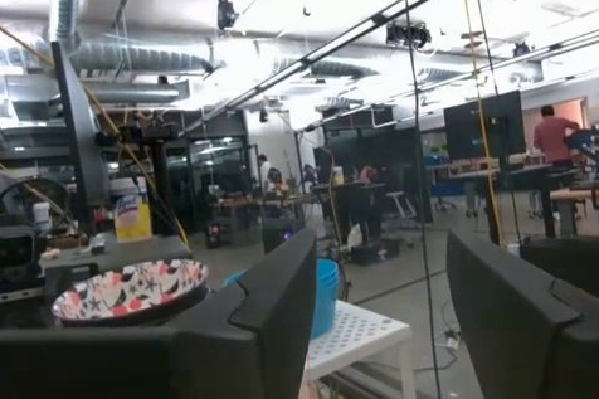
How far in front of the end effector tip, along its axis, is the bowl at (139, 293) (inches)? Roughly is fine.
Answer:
Only counting the approach direction, the bowl at (139, 293) is forward of the fingertip plane by 9 inches.
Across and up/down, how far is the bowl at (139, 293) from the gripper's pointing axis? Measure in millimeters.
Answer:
Aligning the claw with the bowl at (139, 293) in the gripper's own frame takes 211 millimeters to the left and 189 millimeters down.
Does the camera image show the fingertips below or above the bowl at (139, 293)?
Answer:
In the camera image, the fingertips are above the bowl at (139, 293).
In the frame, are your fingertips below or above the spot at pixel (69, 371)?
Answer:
In the frame, the fingertips are above the spot at pixel (69, 371).
